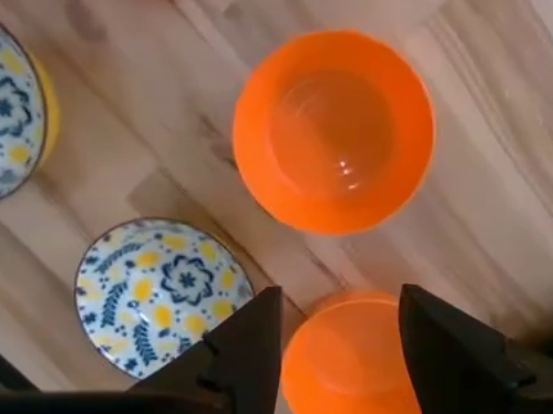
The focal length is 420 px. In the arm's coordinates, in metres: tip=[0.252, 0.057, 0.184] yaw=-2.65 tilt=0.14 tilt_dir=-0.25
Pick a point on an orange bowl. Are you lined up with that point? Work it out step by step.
Orange bowl: at (356, 365)
Going straight down, the gripper lands at: (352, 187)
Error right in the picture ≈ 0.008 m
Error up in the picture ≈ -0.145 m
Picture right, in the arm's axes = (cos(yaw), sin(yaw)) = (cos(-2.65), sin(-2.65)) = (-0.882, -0.472)
Picture up, in the arm's axes = (-sin(yaw), cos(yaw)) = (0.472, -0.882)
Move = error right × picture right + error up × picture up = 0.008 × (-0.882, -0.472) + (-0.145) × (0.472, -0.882) = (-0.075, 0.124) m
New position = tip + move = (0.252, 0.057) + (-0.075, 0.124) = (0.177, 0.181) m
Distance to move = √((-0.075)² + 0.124²) = 0.145 m
Lined up (within 0.02 m)? 0.145 ≥ 0.02, so no
